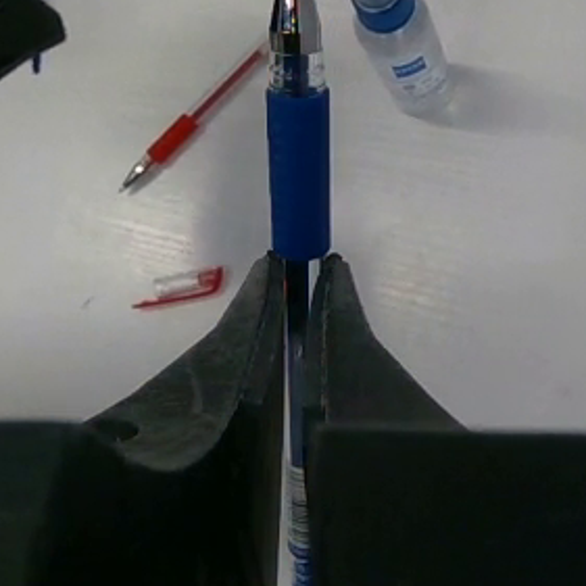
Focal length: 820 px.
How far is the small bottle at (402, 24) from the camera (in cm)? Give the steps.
Physical size ≈ 3.1 cm
Opposite edges: (358, 41), (430, 14)
Size in pixels = sqrt((430 - 358)^2 + (41 - 14)^2) = 77 px
Distance from the camera = focal length * physical size / size in pixels = 820 * 3.1 / 77 = 33.0 cm
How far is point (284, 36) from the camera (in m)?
0.125
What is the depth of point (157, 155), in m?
0.431
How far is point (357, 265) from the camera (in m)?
0.395
